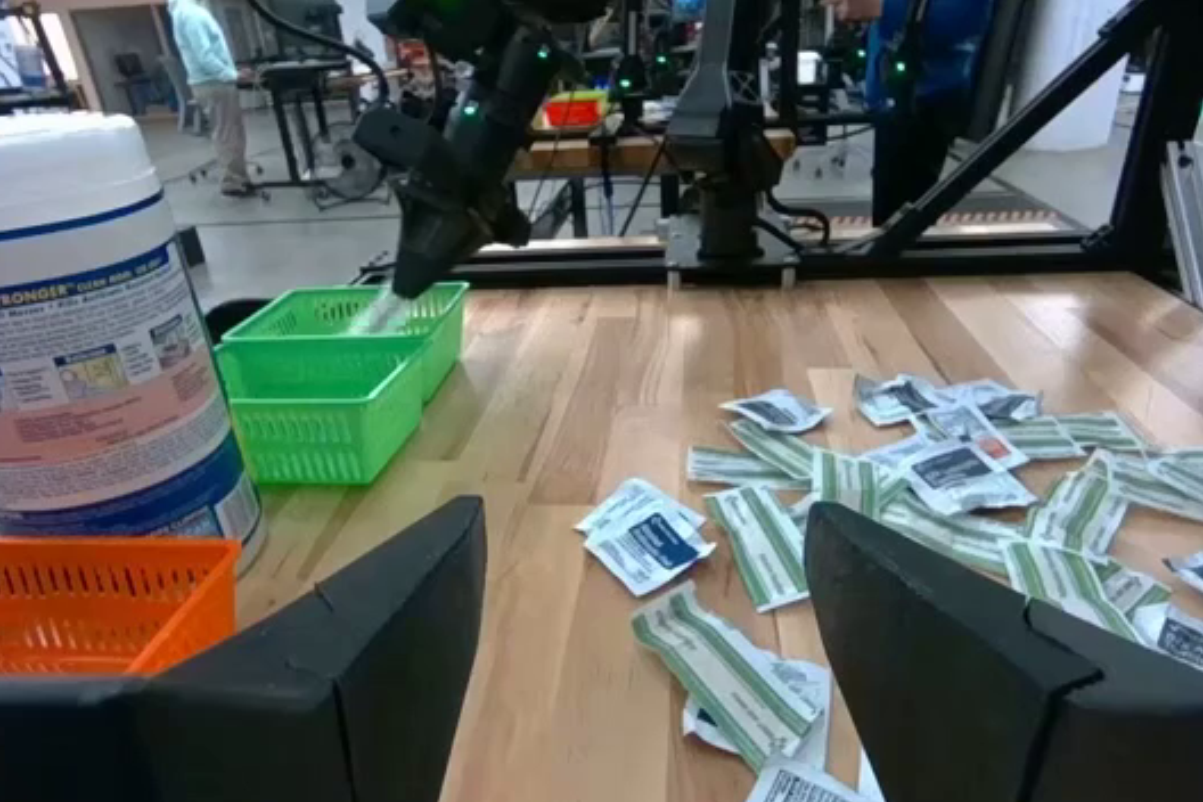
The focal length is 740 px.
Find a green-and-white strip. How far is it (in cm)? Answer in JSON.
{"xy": [707, 650], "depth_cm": 30.4}
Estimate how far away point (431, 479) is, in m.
0.443
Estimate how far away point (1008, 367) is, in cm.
53.0
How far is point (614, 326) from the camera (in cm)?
65.4
